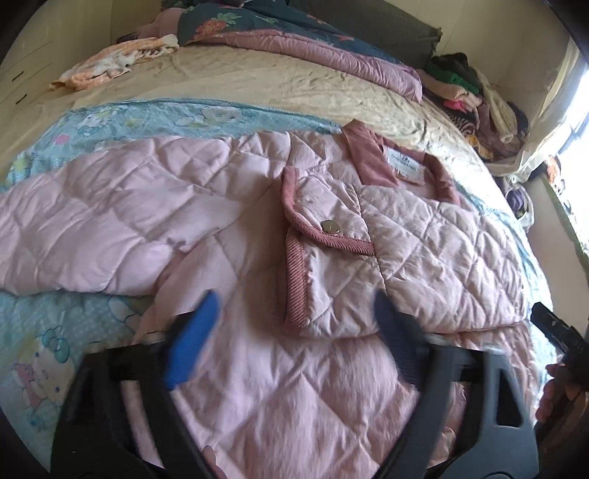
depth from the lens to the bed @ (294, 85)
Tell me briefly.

It's 49.8 cm away.

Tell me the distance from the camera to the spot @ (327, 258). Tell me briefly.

The camera is 16.6 cm from the spot @ (327, 258).

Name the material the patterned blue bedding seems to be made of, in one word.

Fabric

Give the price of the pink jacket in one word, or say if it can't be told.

Unknown

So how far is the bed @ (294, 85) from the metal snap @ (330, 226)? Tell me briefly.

About 49.7 cm.

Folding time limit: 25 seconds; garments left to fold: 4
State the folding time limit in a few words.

25 seconds

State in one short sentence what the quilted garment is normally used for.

It is worn to keep a person warm.

